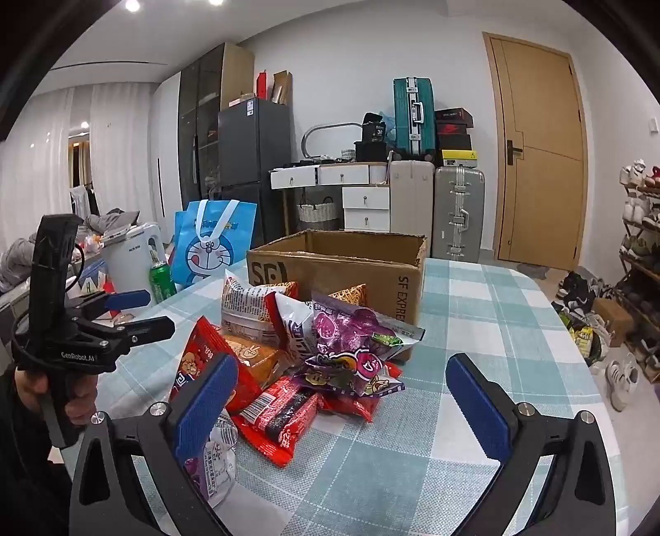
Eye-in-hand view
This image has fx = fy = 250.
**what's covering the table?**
A light blue-green and white checked tablecloth.

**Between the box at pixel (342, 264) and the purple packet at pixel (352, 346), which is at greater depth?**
box

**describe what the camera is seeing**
A pile of snack packets sits by an open cardboard box on a table in a lived-in room, with gripper jaws in the foreground and a hand holding another gripper device on the left.

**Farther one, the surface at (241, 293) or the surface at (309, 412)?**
surface at (241, 293)

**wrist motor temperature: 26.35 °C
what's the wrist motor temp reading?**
The wrist motor reads 26.35 °C.

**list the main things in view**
Snack packets, a cardboard box, a blue cartoon bag, a green can, suitcases, a dark fridge, white drawers, a wooden door and a shoe rack.

